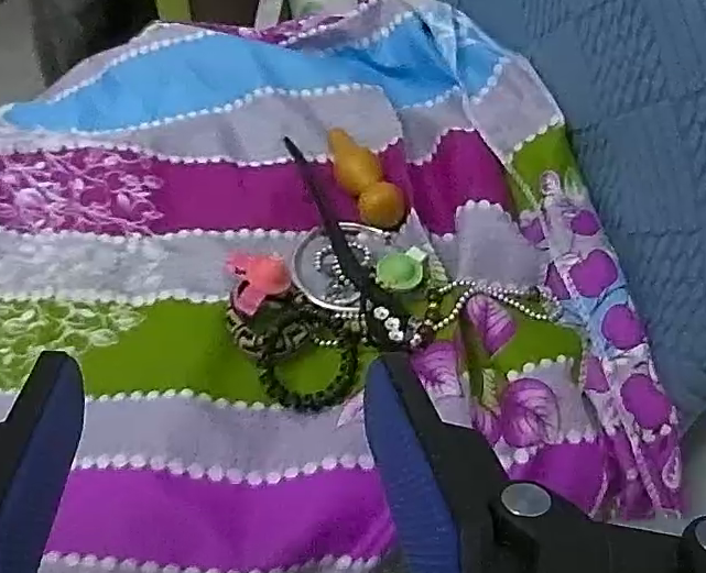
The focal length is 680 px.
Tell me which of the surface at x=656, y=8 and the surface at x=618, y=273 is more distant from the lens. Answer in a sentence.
Of the surface at x=656, y=8 and the surface at x=618, y=273, the one sitting further away is the surface at x=618, y=273.

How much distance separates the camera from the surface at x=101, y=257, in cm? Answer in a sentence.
Looking through the camera, the surface at x=101, y=257 is about 37 cm away.

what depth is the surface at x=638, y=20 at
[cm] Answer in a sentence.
From the look of it, the surface at x=638, y=20 is 29 cm from the camera.

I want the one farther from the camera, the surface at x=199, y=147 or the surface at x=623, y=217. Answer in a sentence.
For the surface at x=199, y=147 versus the surface at x=623, y=217, the deeper object is the surface at x=199, y=147.

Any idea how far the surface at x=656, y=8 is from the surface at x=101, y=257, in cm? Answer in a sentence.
The vector from the surface at x=656, y=8 to the surface at x=101, y=257 has a length of 33 cm.

